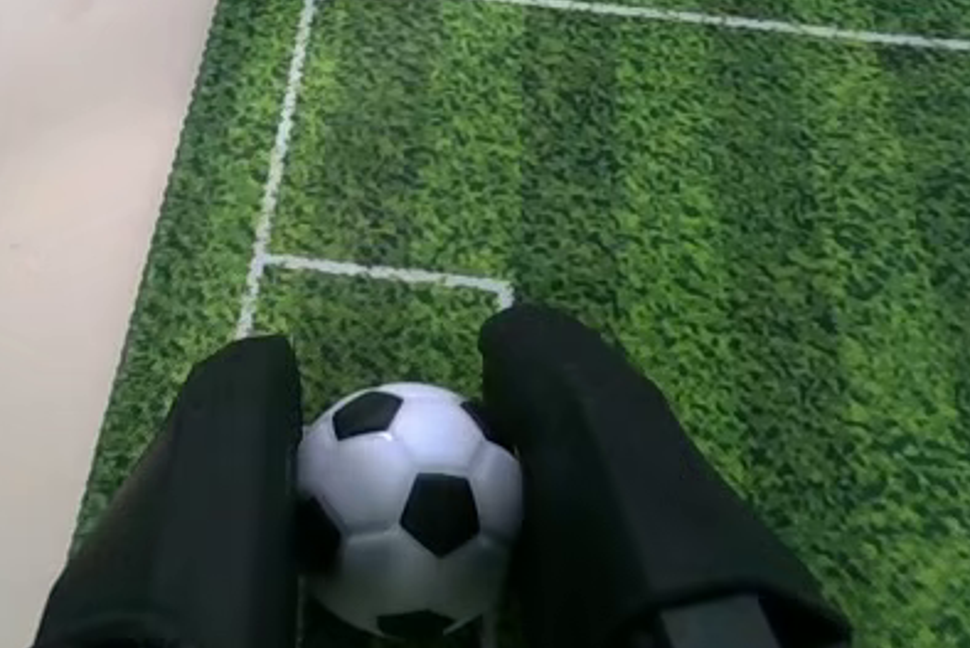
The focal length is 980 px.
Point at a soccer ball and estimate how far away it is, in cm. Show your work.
Position in the image: (409, 494)
Edge pixels: (409, 385), (409, 636)
Size in pixels = 636 − 385 = 251 px
True size ≈ 2.1 cm
Distance from the camera = focal length × true size / size in pixels = 980 × 2.1 / 251 = 8.2 cm
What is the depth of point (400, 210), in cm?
11.6
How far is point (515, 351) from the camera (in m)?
0.087
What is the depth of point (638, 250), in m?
0.113
